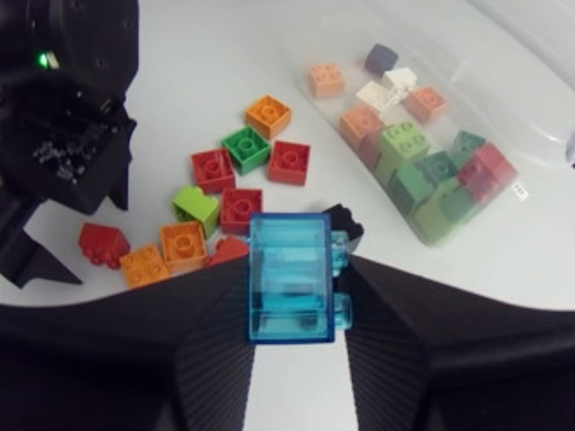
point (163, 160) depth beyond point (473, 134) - 14 cm
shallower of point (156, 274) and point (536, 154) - point (536, 154)
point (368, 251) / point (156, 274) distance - 17 cm
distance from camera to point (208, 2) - 49 cm
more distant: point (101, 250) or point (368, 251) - point (368, 251)
